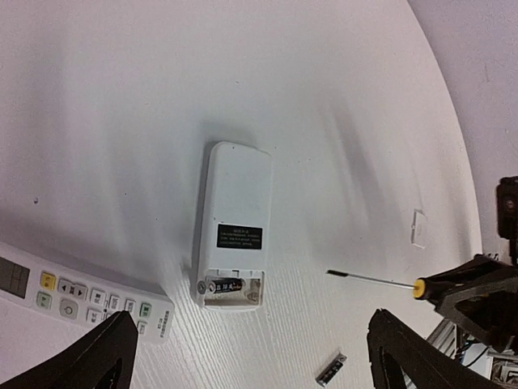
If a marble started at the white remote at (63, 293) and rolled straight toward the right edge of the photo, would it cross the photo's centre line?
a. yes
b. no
a.
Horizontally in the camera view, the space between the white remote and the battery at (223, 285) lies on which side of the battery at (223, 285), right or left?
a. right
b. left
b.
